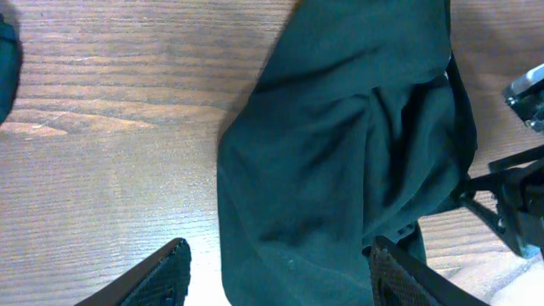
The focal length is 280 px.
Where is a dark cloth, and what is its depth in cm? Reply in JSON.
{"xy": [348, 144], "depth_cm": 24.1}
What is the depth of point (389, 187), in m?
0.233
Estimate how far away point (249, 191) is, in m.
0.241
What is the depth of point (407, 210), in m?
0.236
